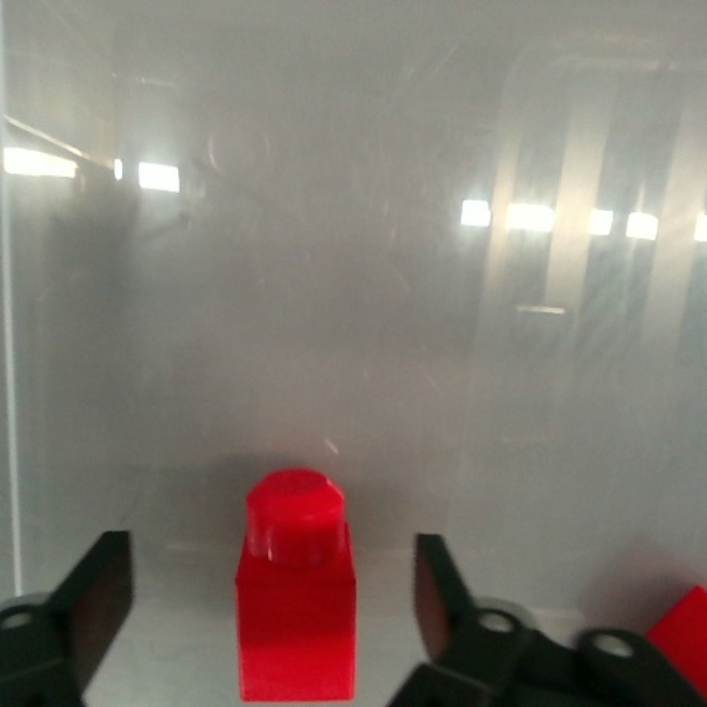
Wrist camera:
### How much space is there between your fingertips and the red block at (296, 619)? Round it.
roughly 2 cm

